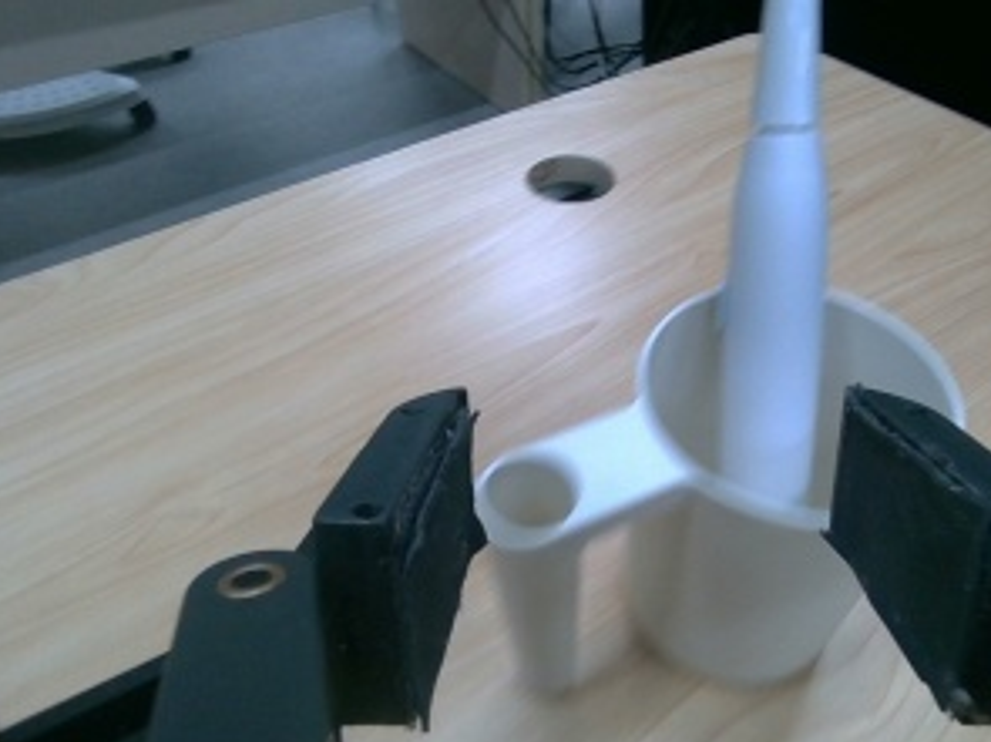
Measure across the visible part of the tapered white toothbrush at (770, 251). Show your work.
Real size ≈ 2.1 cm
Opposite edges: (730, 251), (824, 251)
Size in pixels = 824 - 730 = 94 px
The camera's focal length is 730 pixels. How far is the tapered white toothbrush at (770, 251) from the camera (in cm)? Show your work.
Depth = focal length * real size / size in pixels = 730 * 2.1 / 94 = 16.3 cm
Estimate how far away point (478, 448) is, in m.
0.277
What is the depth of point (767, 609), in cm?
17.4
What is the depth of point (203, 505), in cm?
25.9
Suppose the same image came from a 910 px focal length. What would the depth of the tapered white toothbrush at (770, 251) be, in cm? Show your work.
Depth = focal length * real size / size in pixels = 910 * 2.1 / 94 = 20.3 cm
